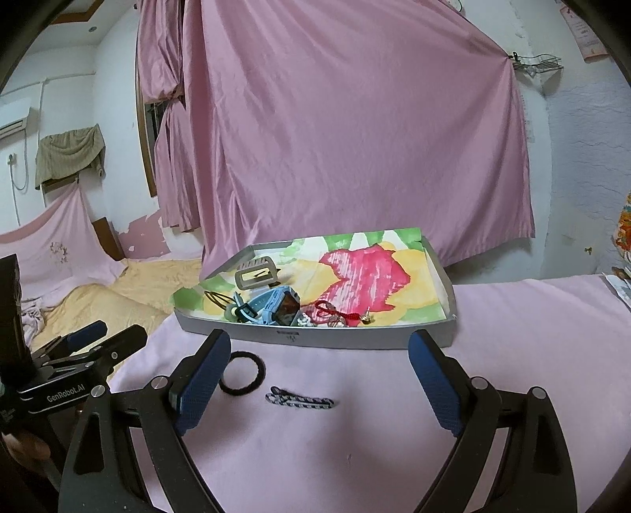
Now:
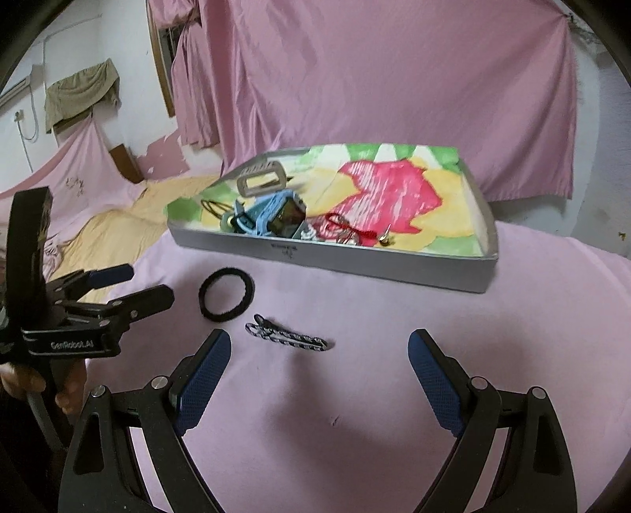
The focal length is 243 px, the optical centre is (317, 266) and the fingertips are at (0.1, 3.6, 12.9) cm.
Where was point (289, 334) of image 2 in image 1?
[302, 398]
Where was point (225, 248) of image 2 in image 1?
[233, 335]
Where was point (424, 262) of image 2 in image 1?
[400, 331]
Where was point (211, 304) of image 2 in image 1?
[229, 382]
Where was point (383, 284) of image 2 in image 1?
[369, 353]
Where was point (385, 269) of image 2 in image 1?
[369, 342]
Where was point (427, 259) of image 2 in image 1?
[402, 329]
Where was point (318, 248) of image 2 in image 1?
[315, 332]
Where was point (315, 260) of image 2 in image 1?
[313, 341]
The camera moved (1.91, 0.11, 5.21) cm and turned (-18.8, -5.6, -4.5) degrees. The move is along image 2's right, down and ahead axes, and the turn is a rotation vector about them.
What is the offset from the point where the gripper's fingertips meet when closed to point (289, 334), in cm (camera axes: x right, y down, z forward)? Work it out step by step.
Same point in image 1: (302, 398)
Lens distortion: large, but it has little effect on this depth
Without the rotation = (302, 398) rotated by (18.8, 5.6, 4.5) degrees = (320, 307)
Shift in x = 320 − 289 = 31 px
Pixels from centre = 320 − 317 = 3 px
Depth = (focal length × move right − pixels from centre × move ahead) ÷ shift = (243 × 1.91 − 3 × 5.21) ÷ 31 = (464.13 − 15.63) ÷ 31 = 448.5 ÷ 31 = 14.5 cm
Right of the camera ≈ -1.8 cm
Down from the camera ≈ 4.2 cm
Offset = (right, down, depth) − fingertips = (-1.8, 4.2, 14.5) − (0.1, 3.6, 12.9) = (-1.9, 0.6, 1.6) cm
Is that point where the fingertips would close? maybe
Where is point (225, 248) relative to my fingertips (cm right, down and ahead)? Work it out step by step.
Same point in image 1: (233, 335)
Lens distortion: small
Without the rotation = (233, 335) rotated by (18.8, 5.6, 4.5) degrees = (259, 247)
Shift in x = 259 − 225 = 34 px
Pixels from centre = 259 − 317 = -58 px
Depth = (focal length × move right − pixels from centre × move ahead) ÷ shift = (243 × 1.91 − (-58) × 5.21) ÷ 34 = (464.13 − (-302.18)) ÷ 34 = 766.31 ÷ 34 = 22.5 cm
Right of the camera ≈ -9.0 cm
Down from the camera ≈ -1.7 cm
Offset = (right, down, depth) − fingertips = (-9.0, -1.7, 22.5) − (0.1, 3.6, 12.9) = (-9.1, -5.3, 9.6) cm
Is that point where the fingertips would close? no
